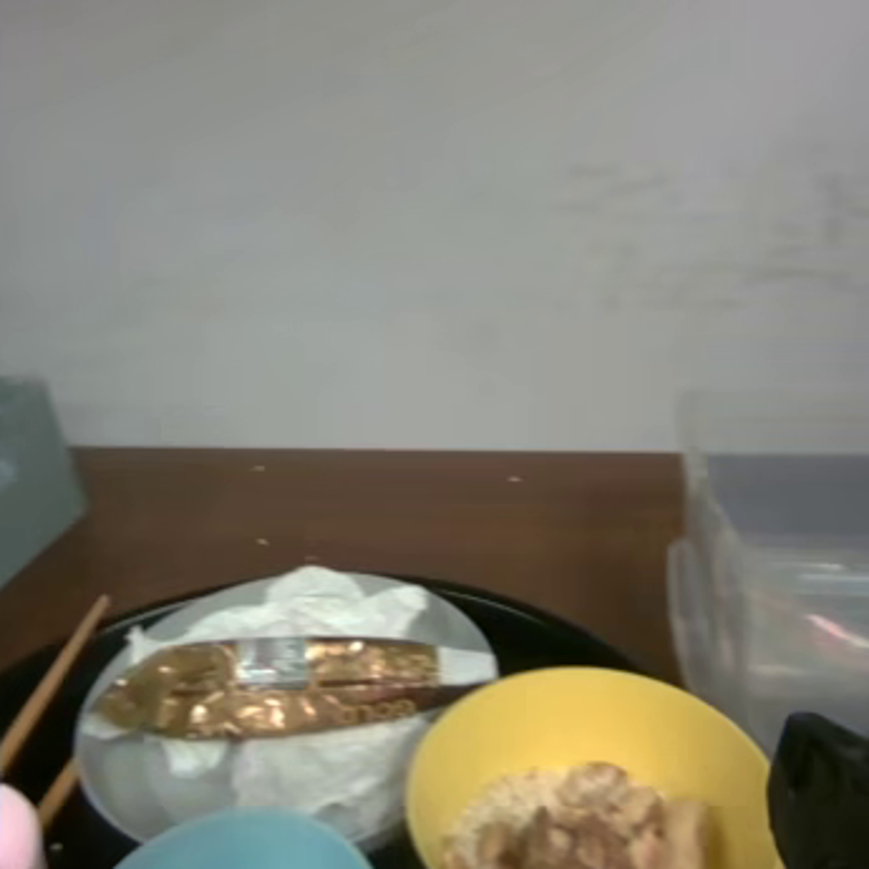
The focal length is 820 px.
Query: how much distance between gripper fingers and the gold foil wrapper seen at (253,688)
Roughly is fine.
Result: 266 mm.
Query: How far must the end effector move forward until its tips are level with the small yellow bowl seen at (562,716)? Roughly is fine.
Result: 172 mm.
Query: How far do the fingertips need to slide left or right to match up with the small yellow bowl seen at (562,716)? Roughly is fine.
Result: Right by 70 mm.
